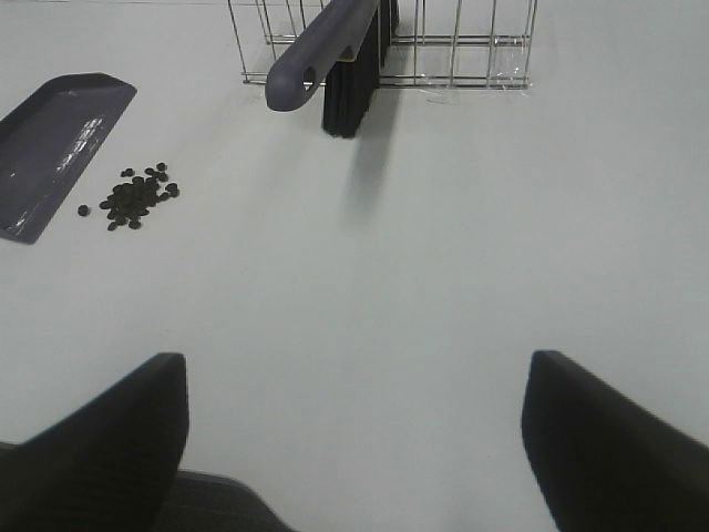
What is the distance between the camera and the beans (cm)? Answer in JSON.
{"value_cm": 49}
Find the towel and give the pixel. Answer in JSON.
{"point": null}
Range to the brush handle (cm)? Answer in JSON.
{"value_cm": 38}
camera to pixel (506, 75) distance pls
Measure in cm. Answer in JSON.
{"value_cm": 57}
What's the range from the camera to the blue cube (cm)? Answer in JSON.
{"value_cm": null}
